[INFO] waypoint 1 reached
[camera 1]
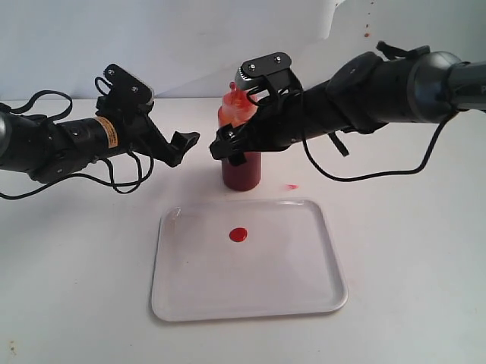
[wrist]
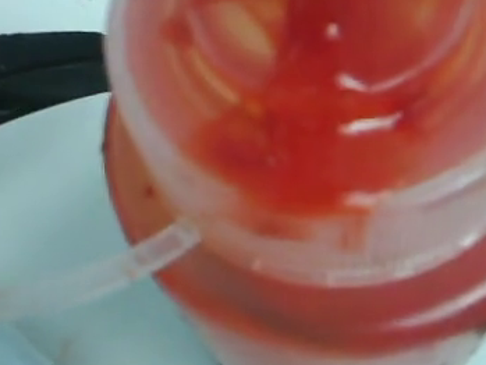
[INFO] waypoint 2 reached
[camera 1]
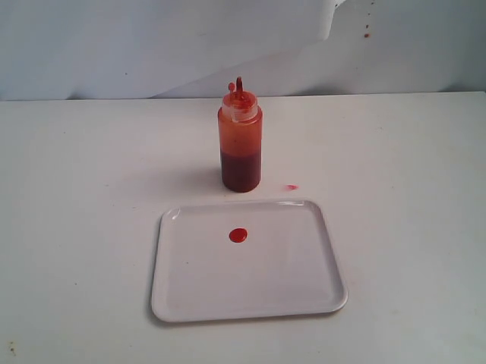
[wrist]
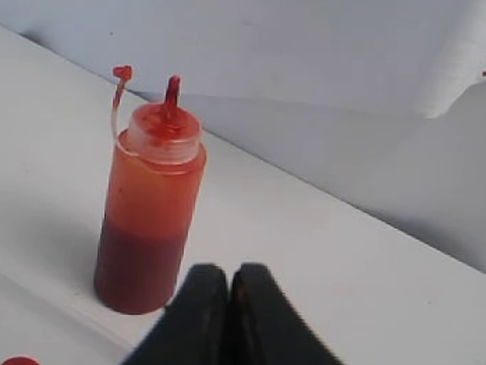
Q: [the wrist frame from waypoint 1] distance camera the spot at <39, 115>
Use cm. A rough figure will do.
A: approximately 29 cm
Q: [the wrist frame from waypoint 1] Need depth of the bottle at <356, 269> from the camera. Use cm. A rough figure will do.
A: approximately 8 cm
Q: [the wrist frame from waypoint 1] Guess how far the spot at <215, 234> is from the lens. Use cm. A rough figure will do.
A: approximately 8 cm
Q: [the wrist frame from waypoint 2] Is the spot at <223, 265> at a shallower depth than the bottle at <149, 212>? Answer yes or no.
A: no
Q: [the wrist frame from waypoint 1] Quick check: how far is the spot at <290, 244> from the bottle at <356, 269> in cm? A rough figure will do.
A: approximately 1 cm
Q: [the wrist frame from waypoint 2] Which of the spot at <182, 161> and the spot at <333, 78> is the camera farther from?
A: the spot at <333, 78>
